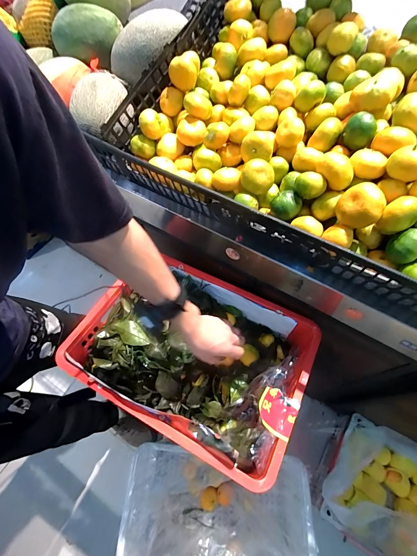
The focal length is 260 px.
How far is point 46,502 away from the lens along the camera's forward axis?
1.038 metres

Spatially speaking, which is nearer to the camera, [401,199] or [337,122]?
[401,199]

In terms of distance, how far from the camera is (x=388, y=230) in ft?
1.328

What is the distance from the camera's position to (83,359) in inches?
24.95

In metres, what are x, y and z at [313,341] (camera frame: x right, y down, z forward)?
(0.234, 0.142, 0.589)

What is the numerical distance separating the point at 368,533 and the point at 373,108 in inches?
48.54

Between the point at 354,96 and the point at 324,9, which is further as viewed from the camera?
the point at 324,9

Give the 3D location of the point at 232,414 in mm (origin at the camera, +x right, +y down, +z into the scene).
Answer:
(57, 319, 619)

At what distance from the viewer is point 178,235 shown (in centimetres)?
66.1

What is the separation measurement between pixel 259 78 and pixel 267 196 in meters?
0.283

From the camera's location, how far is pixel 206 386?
2.084 ft

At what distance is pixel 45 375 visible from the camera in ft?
4.088

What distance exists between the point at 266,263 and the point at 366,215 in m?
0.196

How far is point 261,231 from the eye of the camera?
0.491 metres

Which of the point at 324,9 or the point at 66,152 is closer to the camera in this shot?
the point at 66,152

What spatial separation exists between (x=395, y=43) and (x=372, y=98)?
0.191 meters

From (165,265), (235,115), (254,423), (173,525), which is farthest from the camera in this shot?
(173,525)

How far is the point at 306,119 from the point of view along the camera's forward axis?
0.535 meters

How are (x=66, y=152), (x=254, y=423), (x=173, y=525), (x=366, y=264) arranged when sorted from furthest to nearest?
(x=173, y=525), (x=254, y=423), (x=366, y=264), (x=66, y=152)

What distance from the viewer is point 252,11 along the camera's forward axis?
0.639 metres

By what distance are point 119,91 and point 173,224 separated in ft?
1.068

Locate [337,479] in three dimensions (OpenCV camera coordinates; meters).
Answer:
(0.405, 0.635, 0.834)

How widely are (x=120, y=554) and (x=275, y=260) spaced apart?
3.034 ft
